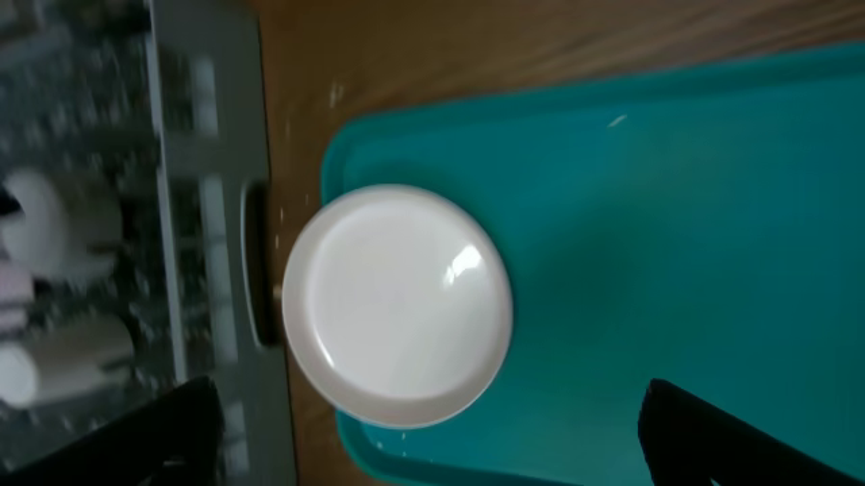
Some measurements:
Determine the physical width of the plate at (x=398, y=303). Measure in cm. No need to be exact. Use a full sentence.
The breadth of the plate at (x=398, y=303) is about 19 cm.

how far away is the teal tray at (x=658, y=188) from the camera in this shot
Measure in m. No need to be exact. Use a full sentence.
The camera sees the teal tray at (x=658, y=188) at a depth of 0.29 m.

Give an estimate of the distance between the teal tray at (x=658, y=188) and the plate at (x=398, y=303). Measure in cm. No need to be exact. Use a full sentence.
In the real scene, the teal tray at (x=658, y=188) and the plate at (x=398, y=303) are separated by 21 cm, point to point.

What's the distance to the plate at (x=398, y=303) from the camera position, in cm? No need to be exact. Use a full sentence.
The plate at (x=398, y=303) sits 36 cm from the camera.

